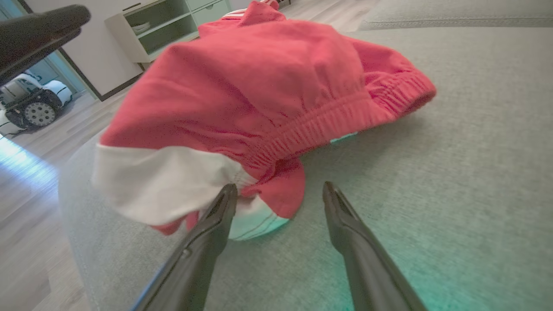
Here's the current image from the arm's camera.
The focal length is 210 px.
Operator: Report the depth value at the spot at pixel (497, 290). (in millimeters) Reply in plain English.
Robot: In this image, the depth of the spot at pixel (497, 290) is roughly 76 mm.
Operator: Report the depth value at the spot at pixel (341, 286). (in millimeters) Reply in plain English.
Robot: In this image, the depth of the spot at pixel (341, 286) is roughly 95 mm.
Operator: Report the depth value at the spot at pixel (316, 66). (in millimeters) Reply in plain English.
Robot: In this image, the depth of the spot at pixel (316, 66) is roughly 108 mm.
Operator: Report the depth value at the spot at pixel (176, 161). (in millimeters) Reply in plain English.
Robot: In this image, the depth of the spot at pixel (176, 161) is roughly 97 mm.
